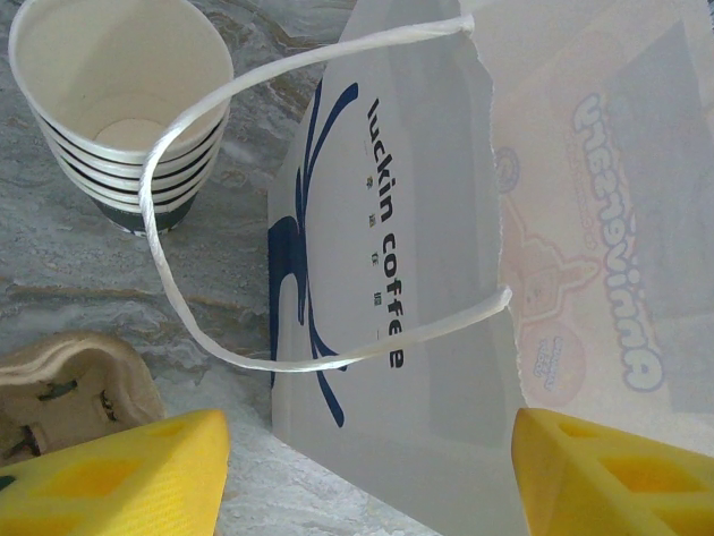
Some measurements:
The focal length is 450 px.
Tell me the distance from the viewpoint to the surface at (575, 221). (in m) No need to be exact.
0.22 m.
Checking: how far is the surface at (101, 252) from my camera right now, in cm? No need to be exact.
34 cm.
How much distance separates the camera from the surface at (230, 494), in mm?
337 mm.
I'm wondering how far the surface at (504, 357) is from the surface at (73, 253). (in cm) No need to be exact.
34 cm.
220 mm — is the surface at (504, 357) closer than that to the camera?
Yes.
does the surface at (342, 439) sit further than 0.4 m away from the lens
No.
